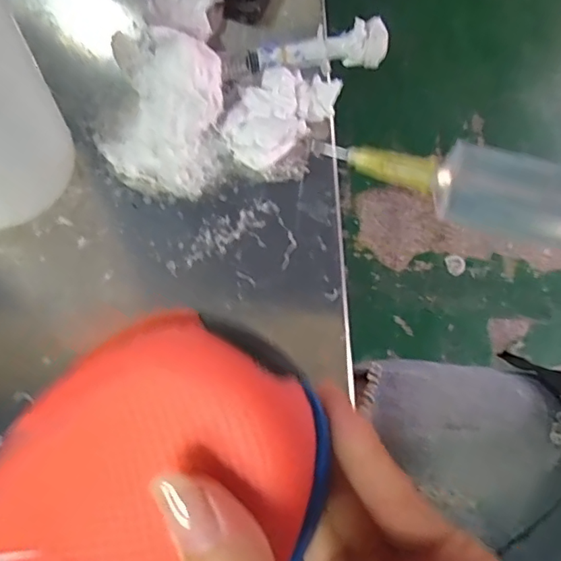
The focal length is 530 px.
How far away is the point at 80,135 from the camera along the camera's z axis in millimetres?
337

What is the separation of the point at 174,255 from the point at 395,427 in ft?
0.59

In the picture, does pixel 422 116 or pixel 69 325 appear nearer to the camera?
pixel 69 325

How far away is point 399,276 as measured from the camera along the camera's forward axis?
112.6 cm

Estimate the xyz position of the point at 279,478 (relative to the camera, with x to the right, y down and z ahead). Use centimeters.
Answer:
(0.0, 4.5, 12.0)

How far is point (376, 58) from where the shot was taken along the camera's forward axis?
1.134ft

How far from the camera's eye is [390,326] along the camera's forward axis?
1.08m

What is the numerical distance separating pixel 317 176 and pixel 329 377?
126mm

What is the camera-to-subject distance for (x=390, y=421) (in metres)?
0.34

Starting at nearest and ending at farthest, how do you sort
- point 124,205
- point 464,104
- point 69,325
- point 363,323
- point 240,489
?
1. point 240,489
2. point 69,325
3. point 124,205
4. point 363,323
5. point 464,104

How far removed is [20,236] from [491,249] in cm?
107.7

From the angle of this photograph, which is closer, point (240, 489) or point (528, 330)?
point (240, 489)

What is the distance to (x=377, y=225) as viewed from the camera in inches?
45.99

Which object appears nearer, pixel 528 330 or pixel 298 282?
pixel 298 282

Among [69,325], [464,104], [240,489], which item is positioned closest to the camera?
[240,489]

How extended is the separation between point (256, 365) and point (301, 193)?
21.4cm

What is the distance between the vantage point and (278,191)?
0.33 m

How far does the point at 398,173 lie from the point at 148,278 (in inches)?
39.05

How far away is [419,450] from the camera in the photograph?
34.2 centimetres

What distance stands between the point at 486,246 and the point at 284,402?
1148 millimetres

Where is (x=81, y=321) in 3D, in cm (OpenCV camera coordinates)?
(-10.7, 2.2, 28.5)

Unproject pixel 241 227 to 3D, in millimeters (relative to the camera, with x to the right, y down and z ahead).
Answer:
(-23, -31, 314)

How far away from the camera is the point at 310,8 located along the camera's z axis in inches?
15.22
